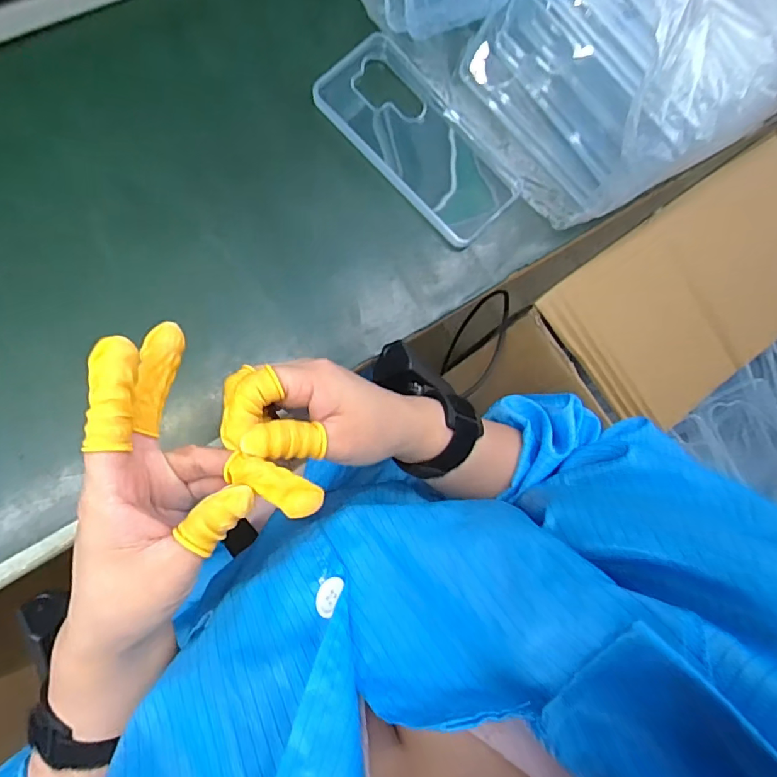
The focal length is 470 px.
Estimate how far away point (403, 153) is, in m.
0.381
